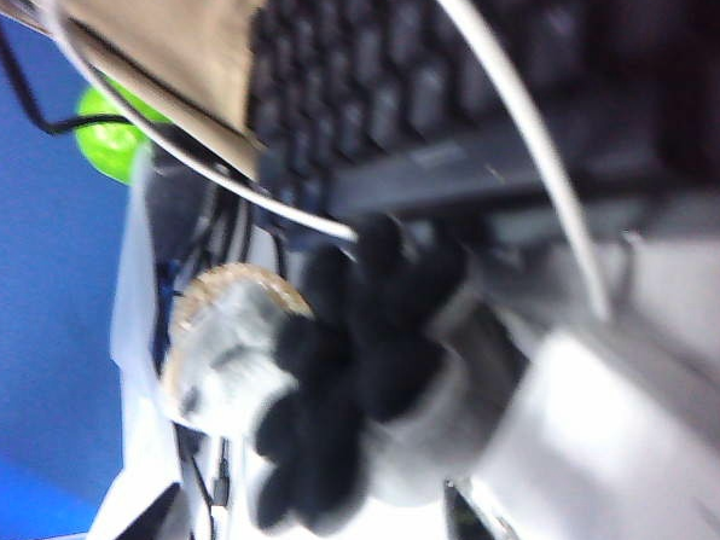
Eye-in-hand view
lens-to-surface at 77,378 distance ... 45 centimetres
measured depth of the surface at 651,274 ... 12 centimetres
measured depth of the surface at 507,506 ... 12 centimetres
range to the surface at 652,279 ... 12 centimetres
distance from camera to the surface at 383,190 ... 15 centimetres
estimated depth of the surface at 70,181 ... 42 centimetres
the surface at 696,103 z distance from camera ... 8 centimetres
